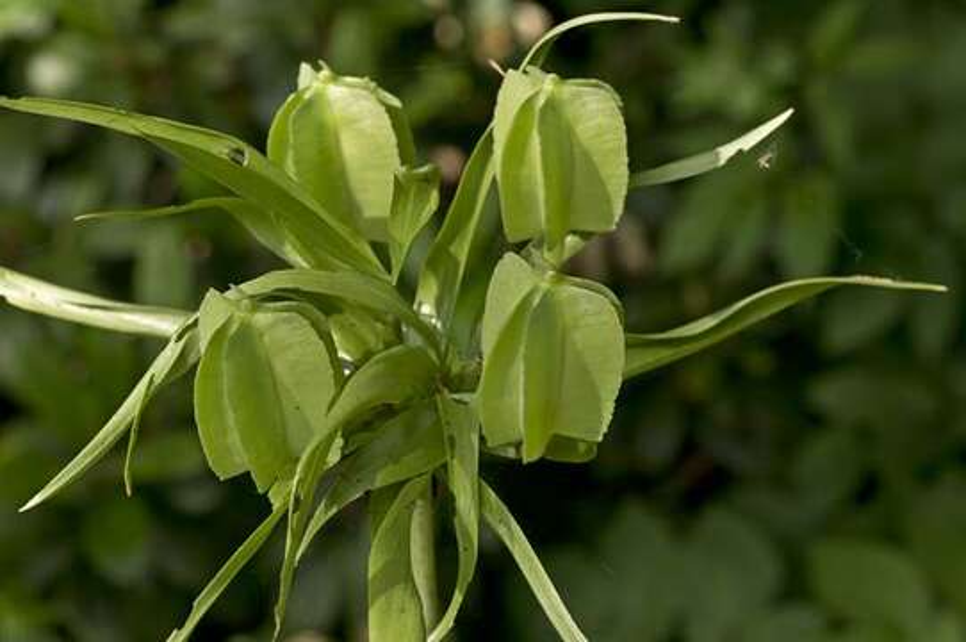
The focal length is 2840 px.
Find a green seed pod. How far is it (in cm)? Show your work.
Location: (548, 364)
Endpoints: (535, 270), (555, 459)
Size in pixels = sqrt((555 - 535)^2 + (459 - 270)^2) = 190 px
Actual size: about 3.0 cm
Depth = focal length * actual size / size in pixels = 2840 * 3.0 / 190 = 44.8 cm
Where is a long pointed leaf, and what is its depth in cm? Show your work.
Location: (738, 320)
Endpoints: (628, 355), (941, 288)
Size in pixels = sqrt((941 - 628)^2 + (355 - 288)^2) = 320 px
Actual size: about 5.3 cm
Depth = focal length * actual size / size in pixels = 2840 * 5.3 / 320 = 47.0 cm
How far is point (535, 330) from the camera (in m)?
0.44
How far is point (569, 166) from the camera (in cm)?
45.8
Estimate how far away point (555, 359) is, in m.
0.44
